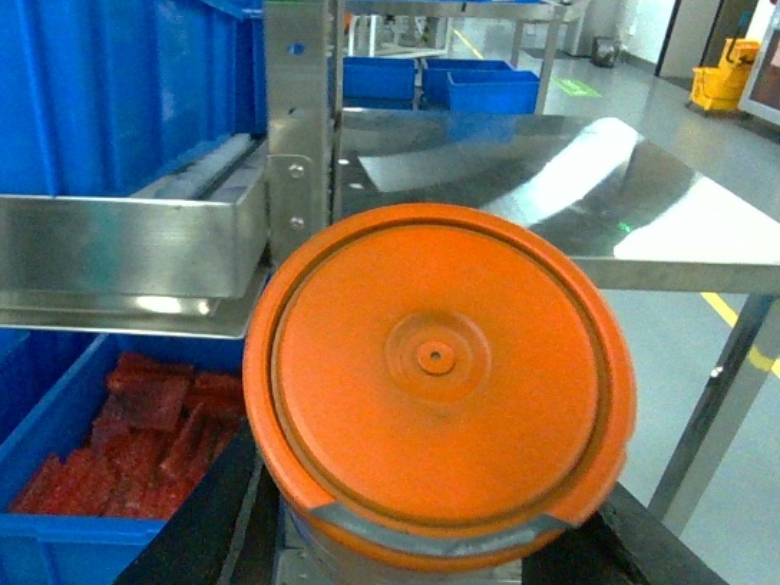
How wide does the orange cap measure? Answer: About 1.7 inches, judging by the image.
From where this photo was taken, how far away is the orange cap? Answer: The orange cap sits about 2.5 inches away.
